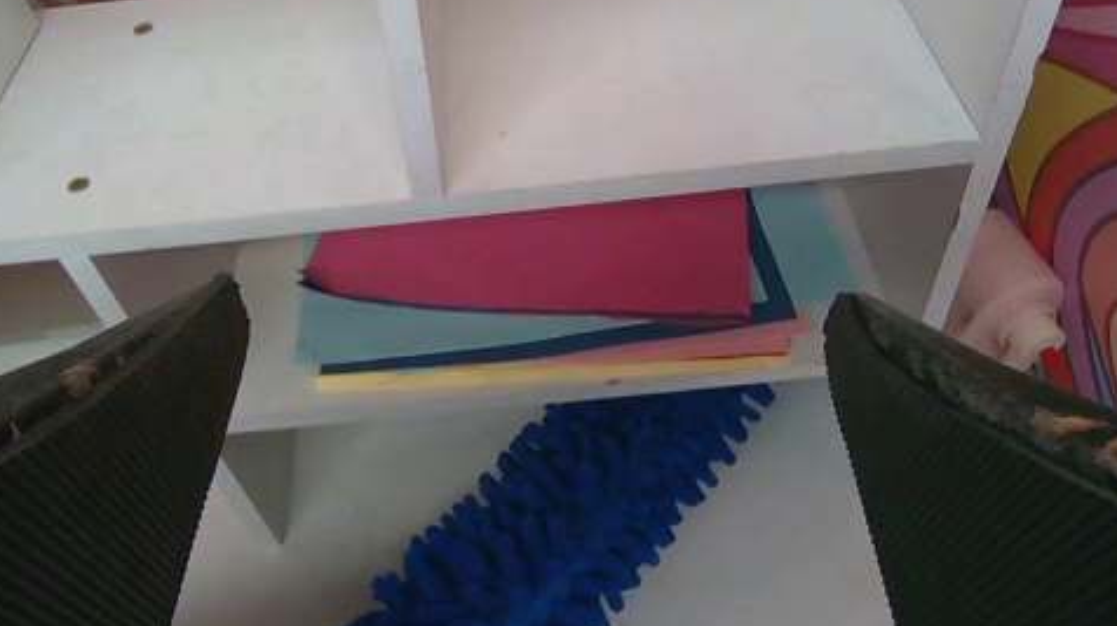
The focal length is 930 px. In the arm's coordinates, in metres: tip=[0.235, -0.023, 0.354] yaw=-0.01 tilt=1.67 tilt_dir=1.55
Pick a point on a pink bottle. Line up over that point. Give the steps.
Pink bottle: at (1007, 298)
Going straight down, the gripper lands at: (578, 580)
Error right in the picture: about 0.222 m
Error up in the picture: about 0.221 m
Picture right, in the arm's axes = (cos(yaw), sin(yaw)) = (cos(-0.01), sin(-0.01)) = (1.000, -0.010)
Picture up, in the arm's axes = (-sin(yaw), cos(yaw)) = (0.010, 1.000)
Move = error right * picture right + error up * picture up = 0.222 * (1.000, -0.010) + 0.221 * (0.010, 1.000) = (0.224, 0.219) m
Target = tip + move = (0.235, -0.023) + (0.224, 0.219) = (0.459, 0.196) m
Length of the move = sqrt(0.224^2 + 0.219^2) = 0.313 m
Lined up already (within 0.02 m)? 0.313 >= 0.02, so no
